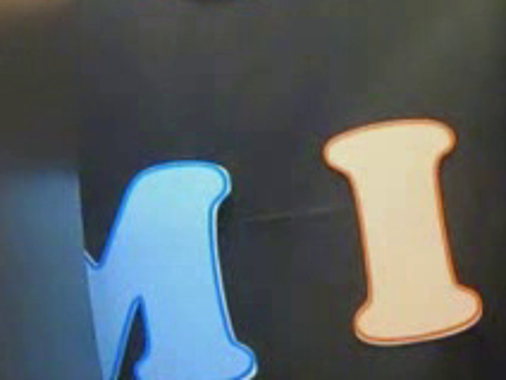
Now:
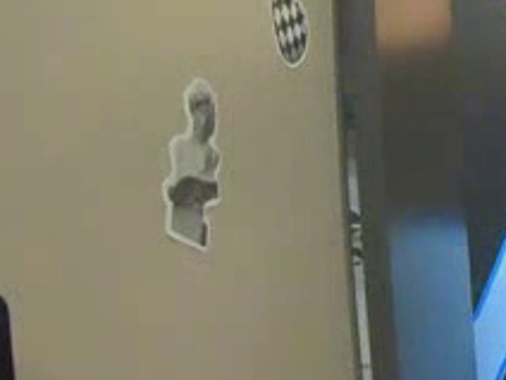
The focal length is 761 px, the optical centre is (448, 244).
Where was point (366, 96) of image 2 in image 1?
out of view
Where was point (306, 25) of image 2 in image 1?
out of view
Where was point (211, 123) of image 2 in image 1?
out of view
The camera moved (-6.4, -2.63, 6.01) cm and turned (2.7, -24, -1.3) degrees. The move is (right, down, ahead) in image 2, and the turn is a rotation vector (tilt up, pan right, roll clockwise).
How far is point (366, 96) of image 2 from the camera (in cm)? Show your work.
In image 1: out of view, so can't triangulate
Depth ≈ 36.4 cm
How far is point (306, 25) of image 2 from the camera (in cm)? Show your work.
In image 1: out of view, so can't triangulate
Depth ≈ 33.4 cm
